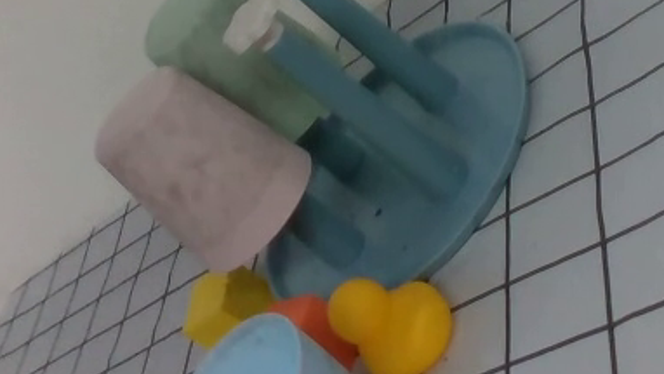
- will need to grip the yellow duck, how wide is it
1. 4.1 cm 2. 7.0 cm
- 1
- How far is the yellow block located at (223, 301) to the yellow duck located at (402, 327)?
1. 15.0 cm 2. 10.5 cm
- 2
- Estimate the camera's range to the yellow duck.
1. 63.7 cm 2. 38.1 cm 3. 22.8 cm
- 2
